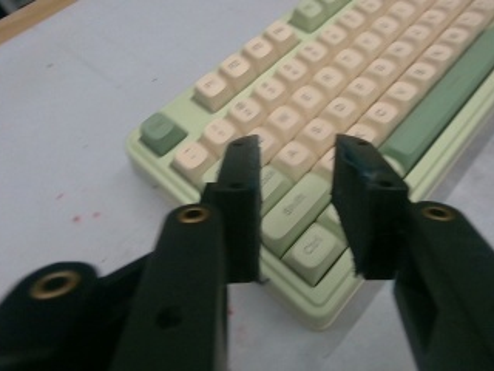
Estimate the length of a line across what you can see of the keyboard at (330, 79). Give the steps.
Physical size ~ 13.1 cm
Endpoints: (265, 29), (446, 168)
Size in pixels = sqrt((446 - 265)**2 + (168 - 29)**2) = 228 px
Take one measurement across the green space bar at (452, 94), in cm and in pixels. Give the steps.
Physical size ~ 1.7 cm
Endpoints: (439, 82), (463, 104)
Size in pixels = sqrt((463 - 439)**2 + (104 - 82)**2) = 33 px
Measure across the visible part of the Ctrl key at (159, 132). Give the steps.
Physical size ~ 1.9 cm
Endpoints: (147, 146), (172, 120)
Size in pixels = sqrt((172 - 147)**2 + (146 - 120)**2) = 36 px
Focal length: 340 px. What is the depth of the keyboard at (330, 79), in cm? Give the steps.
Depth = focal length * physical size / size in pixels = 340 * 13.1 / 228 = 19.5 cm
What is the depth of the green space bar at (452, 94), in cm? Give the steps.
Depth = focal length * physical size / size in pixels = 340 * 1.7 / 33 = 17.5 cm
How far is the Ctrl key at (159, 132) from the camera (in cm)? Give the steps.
Depth = focal length * physical size / size in pixels = 340 * 1.9 / 36 = 17.9 cm
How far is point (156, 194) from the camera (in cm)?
19.8
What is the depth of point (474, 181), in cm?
17.7
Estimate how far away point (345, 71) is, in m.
0.191
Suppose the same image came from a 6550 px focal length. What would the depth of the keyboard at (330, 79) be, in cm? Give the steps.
Depth = focal length * physical size / size in pixels = 6550 * 13.1 / 228 = 376.3 cm
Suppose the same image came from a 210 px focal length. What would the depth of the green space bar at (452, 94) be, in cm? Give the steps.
Depth = focal length * physical size / size in pixels = 210 * 1.7 / 33 = 10.8 cm
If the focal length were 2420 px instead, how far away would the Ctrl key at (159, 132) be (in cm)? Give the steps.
Depth = focal length * physical size / size in pixels = 2420 * 1.9 / 36 = 127.7 cm
